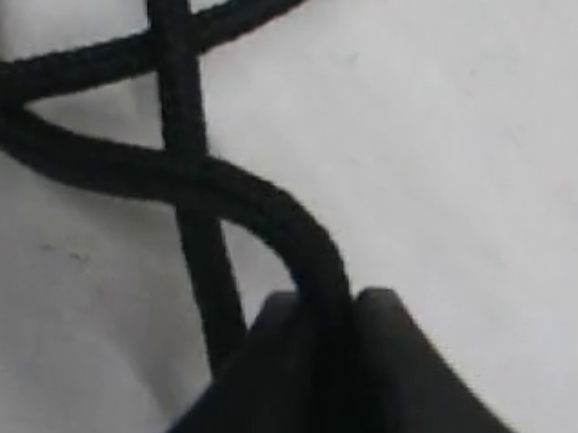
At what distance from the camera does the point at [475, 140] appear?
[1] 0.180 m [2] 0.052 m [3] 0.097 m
1
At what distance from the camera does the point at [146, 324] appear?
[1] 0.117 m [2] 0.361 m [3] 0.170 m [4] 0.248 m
3
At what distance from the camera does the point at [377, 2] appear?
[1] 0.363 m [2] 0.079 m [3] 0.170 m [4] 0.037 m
3
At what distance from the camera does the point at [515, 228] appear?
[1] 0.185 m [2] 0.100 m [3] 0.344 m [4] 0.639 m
1
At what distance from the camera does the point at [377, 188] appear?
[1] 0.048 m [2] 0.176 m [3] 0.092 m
2
